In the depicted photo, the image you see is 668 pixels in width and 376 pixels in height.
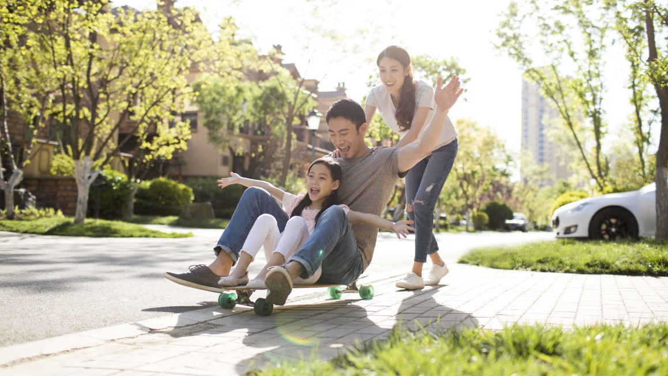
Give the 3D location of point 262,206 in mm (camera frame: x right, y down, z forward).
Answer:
(-489, 128, 4008)

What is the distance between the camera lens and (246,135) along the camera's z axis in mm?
35377

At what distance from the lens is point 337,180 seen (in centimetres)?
400

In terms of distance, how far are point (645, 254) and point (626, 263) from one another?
37 centimetres

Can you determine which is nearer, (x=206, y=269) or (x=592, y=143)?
(x=206, y=269)

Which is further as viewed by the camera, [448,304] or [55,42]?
[55,42]

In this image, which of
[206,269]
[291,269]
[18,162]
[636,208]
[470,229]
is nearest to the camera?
[291,269]

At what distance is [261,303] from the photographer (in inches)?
141

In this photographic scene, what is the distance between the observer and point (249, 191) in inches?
156

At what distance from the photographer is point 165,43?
46.4ft

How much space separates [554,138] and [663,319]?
114 ft

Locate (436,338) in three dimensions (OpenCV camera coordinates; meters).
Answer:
(0.43, 0.64, 2.48)

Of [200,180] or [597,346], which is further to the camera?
[200,180]

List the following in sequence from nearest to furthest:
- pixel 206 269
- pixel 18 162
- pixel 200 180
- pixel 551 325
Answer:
pixel 551 325, pixel 206 269, pixel 18 162, pixel 200 180

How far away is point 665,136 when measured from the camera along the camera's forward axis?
950cm

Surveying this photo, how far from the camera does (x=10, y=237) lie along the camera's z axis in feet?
35.4

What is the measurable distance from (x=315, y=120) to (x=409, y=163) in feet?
56.9

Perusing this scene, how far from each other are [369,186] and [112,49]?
38.3ft

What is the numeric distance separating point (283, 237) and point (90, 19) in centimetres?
1131

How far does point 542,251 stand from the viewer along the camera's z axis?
793 cm

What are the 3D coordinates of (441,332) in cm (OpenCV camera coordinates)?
(48, 65, 264)

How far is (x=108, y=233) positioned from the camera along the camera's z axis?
12.8m

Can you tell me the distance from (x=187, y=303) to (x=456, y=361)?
287 centimetres
